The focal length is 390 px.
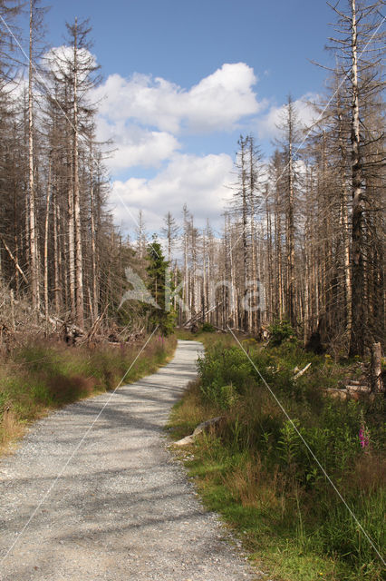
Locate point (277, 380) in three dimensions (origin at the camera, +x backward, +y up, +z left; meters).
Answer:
(-8.90, -2.04, -1.92)

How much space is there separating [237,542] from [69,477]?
7.92ft

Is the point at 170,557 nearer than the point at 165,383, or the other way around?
the point at 170,557

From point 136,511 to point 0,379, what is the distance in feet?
13.8

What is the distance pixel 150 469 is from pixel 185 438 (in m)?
1.10

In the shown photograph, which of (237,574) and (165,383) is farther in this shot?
(165,383)

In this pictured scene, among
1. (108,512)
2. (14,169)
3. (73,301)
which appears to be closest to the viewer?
(108,512)

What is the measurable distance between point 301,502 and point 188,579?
5.09 feet

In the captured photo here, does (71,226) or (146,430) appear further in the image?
(71,226)

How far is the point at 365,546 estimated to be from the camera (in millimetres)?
2949

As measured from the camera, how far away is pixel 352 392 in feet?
27.0

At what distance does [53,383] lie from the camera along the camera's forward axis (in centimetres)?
902

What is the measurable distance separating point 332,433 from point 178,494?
6.54ft

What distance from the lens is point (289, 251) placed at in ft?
79.8

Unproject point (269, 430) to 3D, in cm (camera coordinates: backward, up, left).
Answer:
(-570, -203, -111)

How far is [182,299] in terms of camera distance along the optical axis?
57.5 meters

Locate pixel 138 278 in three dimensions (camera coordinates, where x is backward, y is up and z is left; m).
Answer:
(-29.73, 0.92, 4.14)

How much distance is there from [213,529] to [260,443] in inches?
77.0

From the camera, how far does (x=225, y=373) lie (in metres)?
9.47

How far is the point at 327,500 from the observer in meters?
3.67

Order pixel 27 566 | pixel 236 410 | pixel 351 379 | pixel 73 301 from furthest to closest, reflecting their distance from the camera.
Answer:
pixel 73 301 → pixel 351 379 → pixel 236 410 → pixel 27 566

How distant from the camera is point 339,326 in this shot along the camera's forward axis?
47.3 ft

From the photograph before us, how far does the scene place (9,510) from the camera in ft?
12.7
